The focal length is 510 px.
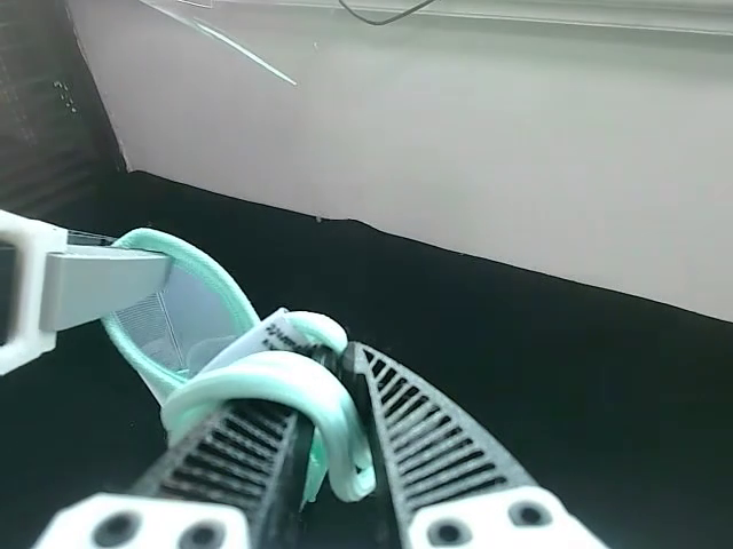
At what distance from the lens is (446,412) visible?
0.343 ft

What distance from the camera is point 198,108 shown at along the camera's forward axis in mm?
620

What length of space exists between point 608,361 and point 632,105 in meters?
0.210

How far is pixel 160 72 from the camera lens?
2.017ft

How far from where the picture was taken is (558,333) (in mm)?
474

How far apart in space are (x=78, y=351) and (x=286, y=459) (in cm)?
47.8

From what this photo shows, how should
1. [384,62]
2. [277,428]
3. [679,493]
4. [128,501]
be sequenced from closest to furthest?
[128,501] < [277,428] < [679,493] < [384,62]

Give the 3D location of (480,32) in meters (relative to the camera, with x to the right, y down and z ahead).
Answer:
(0.080, -0.191, 0.408)

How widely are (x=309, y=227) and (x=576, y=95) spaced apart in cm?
34.0

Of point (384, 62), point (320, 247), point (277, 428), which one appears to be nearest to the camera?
point (277, 428)

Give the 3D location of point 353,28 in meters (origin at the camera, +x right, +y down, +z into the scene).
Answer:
(-0.023, -0.218, 0.457)

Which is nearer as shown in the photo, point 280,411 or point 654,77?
point 280,411

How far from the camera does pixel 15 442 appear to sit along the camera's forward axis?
41.3 centimetres

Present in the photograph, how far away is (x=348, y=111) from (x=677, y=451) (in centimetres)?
40.8

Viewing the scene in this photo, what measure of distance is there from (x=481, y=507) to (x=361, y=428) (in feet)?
0.139

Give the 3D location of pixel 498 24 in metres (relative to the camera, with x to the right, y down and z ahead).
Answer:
(0.092, -0.191, 0.396)

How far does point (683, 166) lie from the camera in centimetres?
40.0

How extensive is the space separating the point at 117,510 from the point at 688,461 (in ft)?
1.336

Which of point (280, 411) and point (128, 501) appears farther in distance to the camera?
point (280, 411)

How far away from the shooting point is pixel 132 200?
27.65 inches

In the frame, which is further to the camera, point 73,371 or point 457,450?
point 73,371

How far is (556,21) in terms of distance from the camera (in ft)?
1.174

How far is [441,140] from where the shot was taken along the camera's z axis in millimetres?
486
